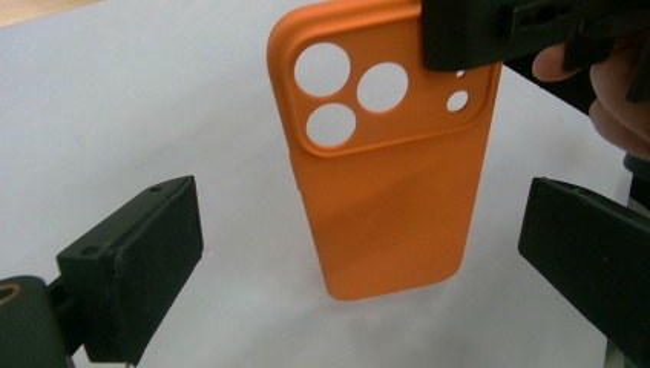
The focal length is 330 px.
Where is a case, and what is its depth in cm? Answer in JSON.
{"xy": [388, 154], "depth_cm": 12.3}
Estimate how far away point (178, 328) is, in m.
0.178
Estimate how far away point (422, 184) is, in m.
0.135
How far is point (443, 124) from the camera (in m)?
0.118
